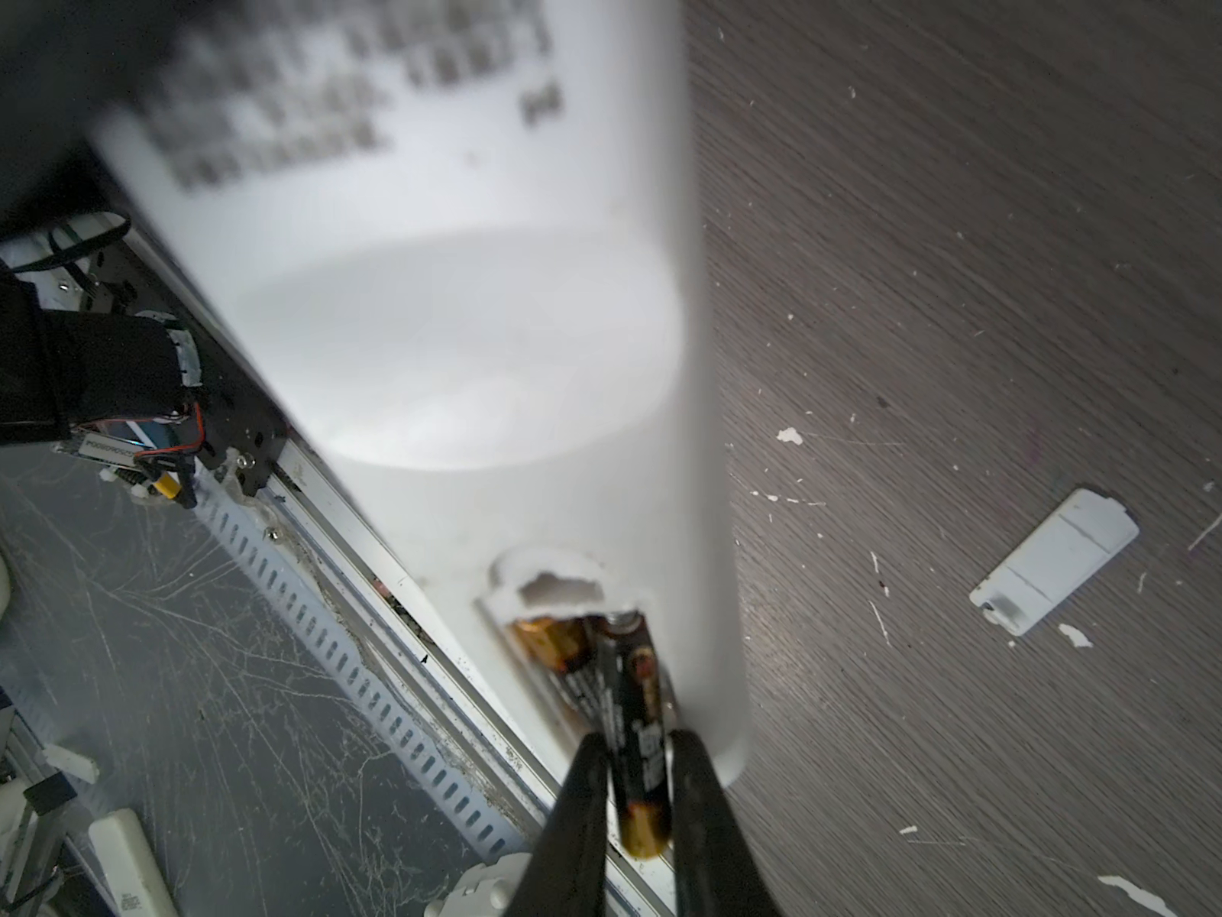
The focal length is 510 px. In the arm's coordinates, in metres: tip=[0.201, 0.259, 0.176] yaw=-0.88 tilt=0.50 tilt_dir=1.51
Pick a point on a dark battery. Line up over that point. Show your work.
Dark battery: at (623, 638)
Going straight down, the gripper lands at: (637, 757)
Error right in the image: about 0.002 m
Error up in the image: about 0.027 m
Image right, in the arm's axes = (cos(yaw), sin(yaw)) = (cos(-0.88), sin(-0.88)) = (0.637, -0.771)
Image up, in the arm's axes = (-sin(yaw), cos(yaw)) = (0.771, 0.637)
Move = error right * image right + error up * image up = 0.002 * (0.637, -0.771) + 0.027 * (0.771, 0.637) = (0.022, 0.016) m
Goal = tip + move = (0.201, 0.259) + (0.022, 0.016) = (0.223, 0.275) m
Length of the move = sqrt(0.022^2 + 0.016^2) = 0.027 m
Lined up already (within 0.02 m)? 0.027 >= 0.02, so no
